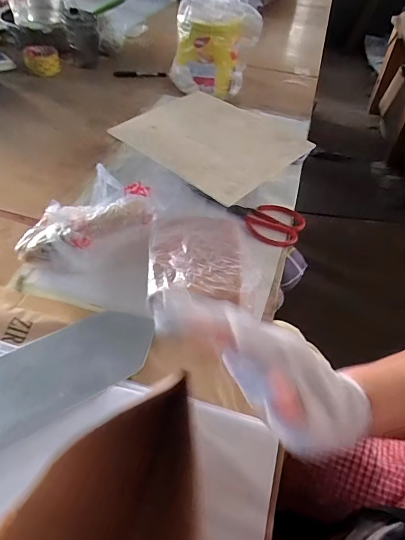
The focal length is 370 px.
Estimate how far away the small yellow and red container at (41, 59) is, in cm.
98.8
